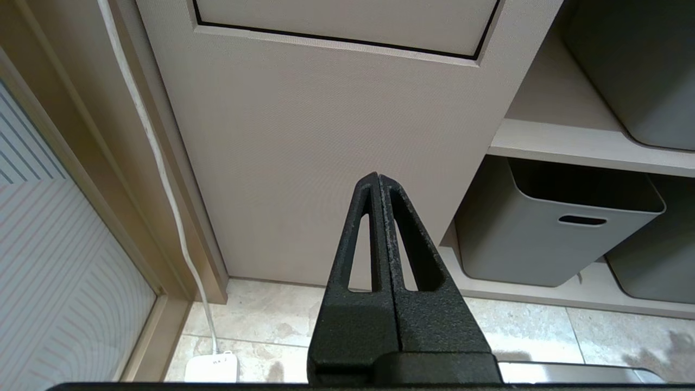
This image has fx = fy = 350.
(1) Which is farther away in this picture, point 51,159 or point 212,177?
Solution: Point 212,177
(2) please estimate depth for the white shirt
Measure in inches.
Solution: Can't see any white shirt
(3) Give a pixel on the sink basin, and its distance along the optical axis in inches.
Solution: Not found
